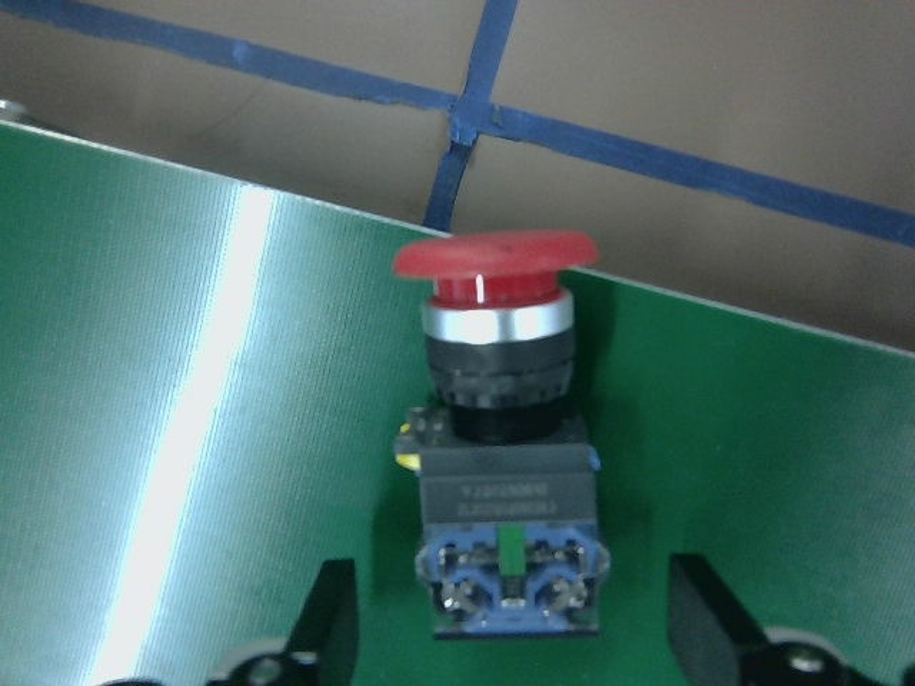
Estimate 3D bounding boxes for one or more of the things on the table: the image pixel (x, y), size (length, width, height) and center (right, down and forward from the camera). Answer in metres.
- red emergency stop button: [496, 269]; [0.041, 0.015, 0.023]; [0.008, -0.015, 0.140] m

